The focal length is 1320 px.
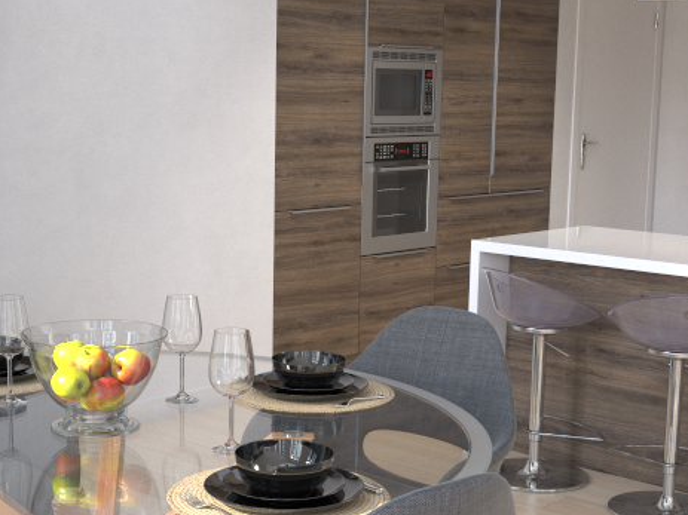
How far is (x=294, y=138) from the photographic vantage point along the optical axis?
598cm

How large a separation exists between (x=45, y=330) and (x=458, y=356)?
105 centimetres

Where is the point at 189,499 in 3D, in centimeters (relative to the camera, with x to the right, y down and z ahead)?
(-25, 39, 208)

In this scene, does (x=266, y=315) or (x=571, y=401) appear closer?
(x=571, y=401)

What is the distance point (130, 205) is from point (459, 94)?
87.6 inches

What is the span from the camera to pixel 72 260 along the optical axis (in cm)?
511

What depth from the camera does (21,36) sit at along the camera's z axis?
484 cm

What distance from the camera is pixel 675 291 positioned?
4695 mm

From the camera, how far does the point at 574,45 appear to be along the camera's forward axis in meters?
7.61

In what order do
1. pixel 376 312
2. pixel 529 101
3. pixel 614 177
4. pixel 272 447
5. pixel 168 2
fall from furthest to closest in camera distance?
pixel 614 177
pixel 529 101
pixel 376 312
pixel 168 2
pixel 272 447

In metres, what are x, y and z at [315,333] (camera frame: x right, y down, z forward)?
(-0.13, 0.36, 6.22)

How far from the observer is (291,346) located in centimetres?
610

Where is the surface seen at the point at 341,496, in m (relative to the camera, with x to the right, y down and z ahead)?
(0.00, 0.38, 2.09)

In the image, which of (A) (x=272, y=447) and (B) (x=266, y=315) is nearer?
(A) (x=272, y=447)

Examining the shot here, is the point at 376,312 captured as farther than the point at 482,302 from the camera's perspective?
Yes

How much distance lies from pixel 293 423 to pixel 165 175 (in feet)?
9.84

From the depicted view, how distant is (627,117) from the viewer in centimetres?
814

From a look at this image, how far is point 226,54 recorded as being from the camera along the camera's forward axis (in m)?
5.61

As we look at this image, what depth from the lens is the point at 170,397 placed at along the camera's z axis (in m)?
2.74

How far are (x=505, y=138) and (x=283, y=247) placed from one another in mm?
1781

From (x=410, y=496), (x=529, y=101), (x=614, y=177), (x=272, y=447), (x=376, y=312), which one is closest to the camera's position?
(x=410, y=496)

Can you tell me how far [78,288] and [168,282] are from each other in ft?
1.53

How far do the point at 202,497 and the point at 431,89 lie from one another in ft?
15.7
